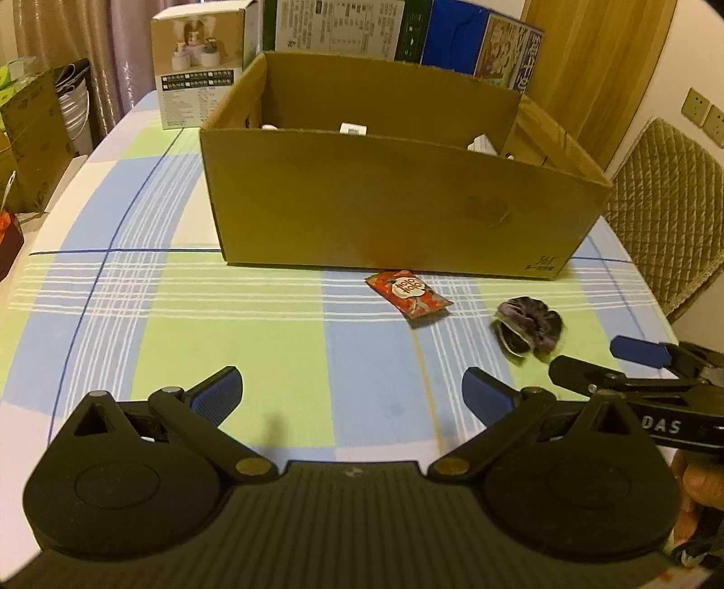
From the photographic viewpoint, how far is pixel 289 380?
0.755 ft

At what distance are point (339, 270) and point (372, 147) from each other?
12.6cm

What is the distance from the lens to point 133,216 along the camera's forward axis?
0.308 m

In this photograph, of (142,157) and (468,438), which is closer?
(468,438)

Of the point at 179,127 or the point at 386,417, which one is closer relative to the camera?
the point at 386,417

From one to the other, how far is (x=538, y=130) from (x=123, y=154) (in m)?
0.554

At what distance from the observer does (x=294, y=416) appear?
214 mm

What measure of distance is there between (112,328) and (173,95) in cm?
35.2

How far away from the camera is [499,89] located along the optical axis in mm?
348

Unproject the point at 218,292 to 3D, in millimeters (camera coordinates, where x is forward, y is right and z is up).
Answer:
(268, -112, -4)

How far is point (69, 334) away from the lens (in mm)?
216

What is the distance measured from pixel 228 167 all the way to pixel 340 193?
80mm

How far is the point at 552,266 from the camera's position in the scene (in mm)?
307

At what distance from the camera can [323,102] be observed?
36.8cm

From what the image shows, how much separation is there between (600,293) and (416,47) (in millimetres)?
384

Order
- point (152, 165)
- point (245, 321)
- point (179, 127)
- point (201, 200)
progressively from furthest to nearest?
point (179, 127) → point (152, 165) → point (201, 200) → point (245, 321)

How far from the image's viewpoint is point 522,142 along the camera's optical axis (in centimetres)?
36.8

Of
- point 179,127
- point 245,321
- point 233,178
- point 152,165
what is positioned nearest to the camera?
point 233,178

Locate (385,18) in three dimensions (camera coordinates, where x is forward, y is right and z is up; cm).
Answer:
(31.4, 3.9, 32.8)

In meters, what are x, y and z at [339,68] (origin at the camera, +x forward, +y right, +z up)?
(0.333, -0.016, 0.254)

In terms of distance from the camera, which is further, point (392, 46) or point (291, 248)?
point (392, 46)

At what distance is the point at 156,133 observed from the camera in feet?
1.364

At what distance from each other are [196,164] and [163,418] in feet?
1.260
